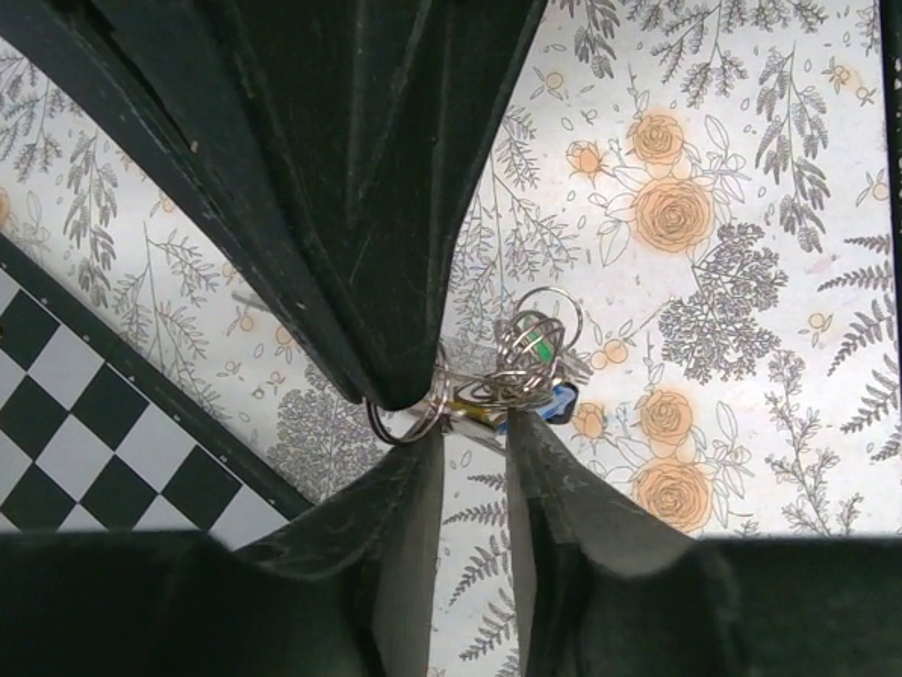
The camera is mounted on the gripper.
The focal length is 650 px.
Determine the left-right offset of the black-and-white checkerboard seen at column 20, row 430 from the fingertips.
264 mm to the left.
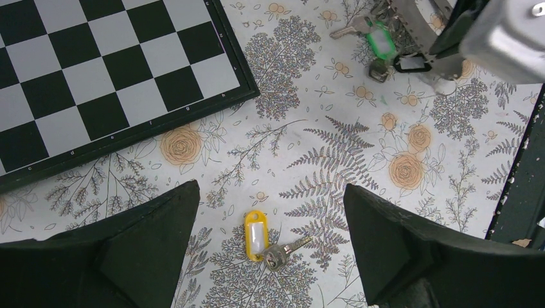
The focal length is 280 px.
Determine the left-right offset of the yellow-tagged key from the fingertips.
15 mm to the left.
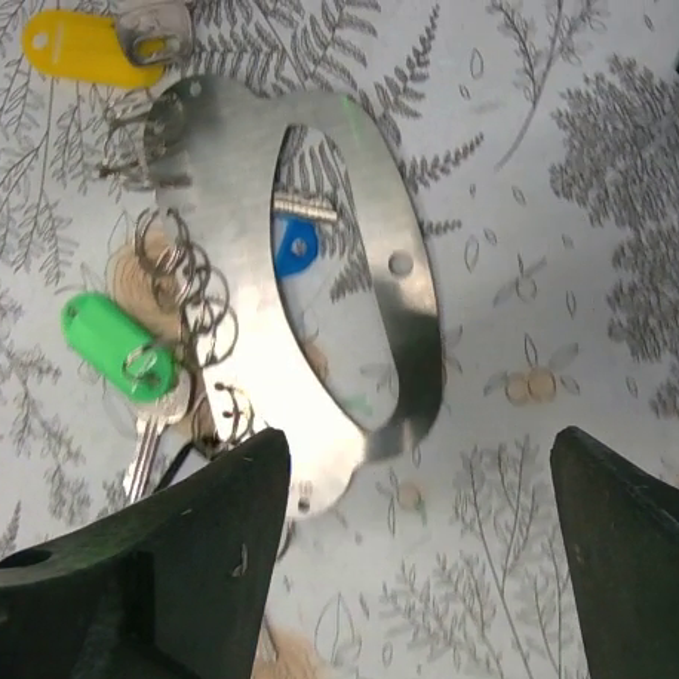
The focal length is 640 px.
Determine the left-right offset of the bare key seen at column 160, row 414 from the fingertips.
92 mm to the left.
